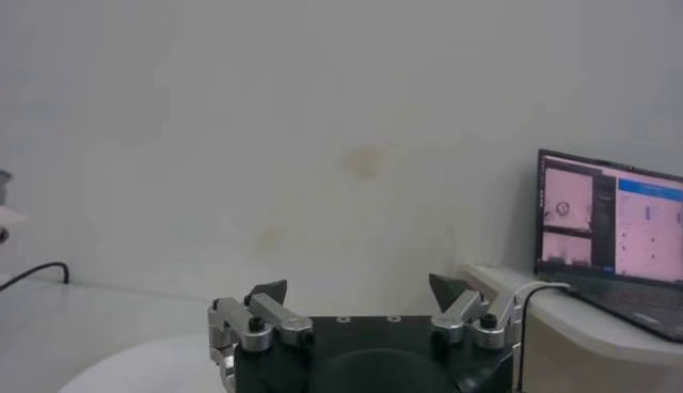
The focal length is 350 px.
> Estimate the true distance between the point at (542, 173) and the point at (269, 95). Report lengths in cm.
56.1cm
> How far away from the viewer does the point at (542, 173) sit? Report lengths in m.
0.703m
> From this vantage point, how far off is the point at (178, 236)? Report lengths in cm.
66.9cm
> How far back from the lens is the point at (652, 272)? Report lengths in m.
0.713m
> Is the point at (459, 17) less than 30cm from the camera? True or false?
false
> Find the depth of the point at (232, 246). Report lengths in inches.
26.8in
